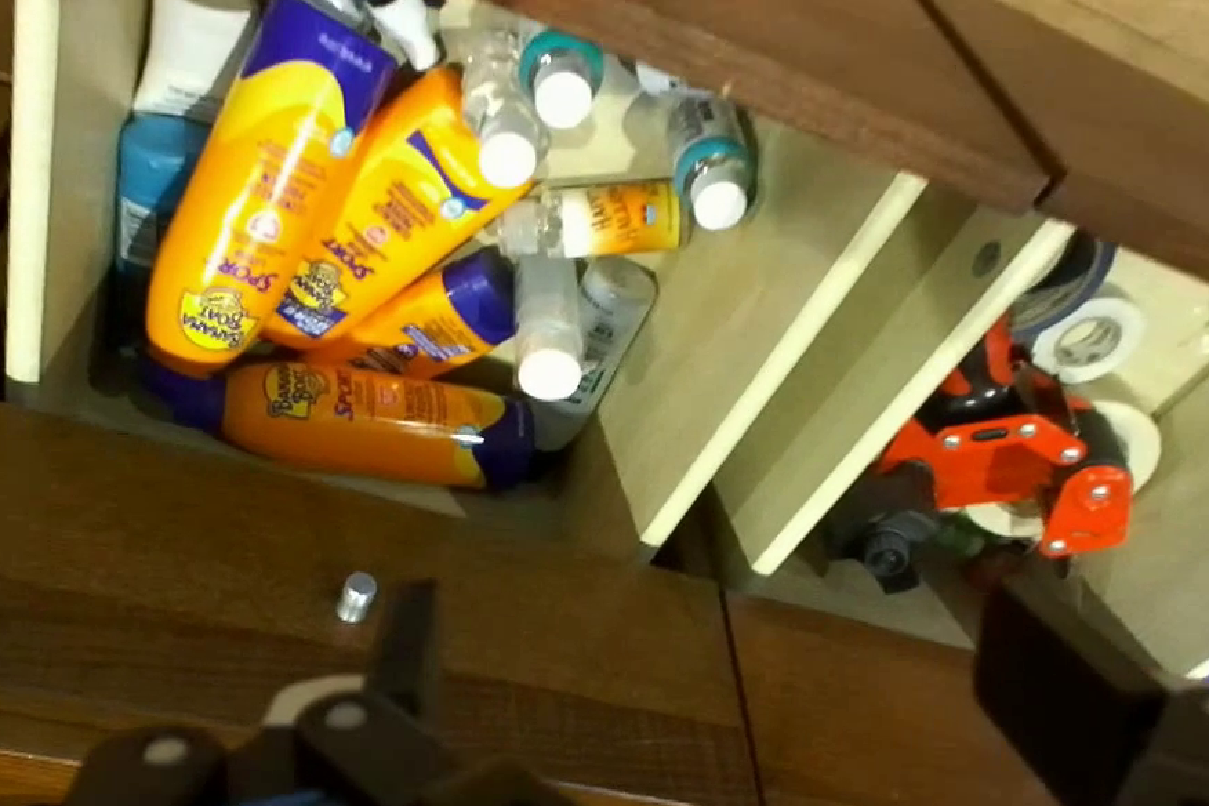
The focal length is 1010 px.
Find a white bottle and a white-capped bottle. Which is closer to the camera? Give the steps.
White bottle: pixel (616, 279), depth ≈ 52.9 cm
White-capped bottle: pixel (708, 141), depth ≈ 44.8 cm
Depths: 44.8 < 52.9
Closer to the camera: white-capped bottle
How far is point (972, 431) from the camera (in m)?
0.543
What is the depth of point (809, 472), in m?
0.479
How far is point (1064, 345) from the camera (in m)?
0.586
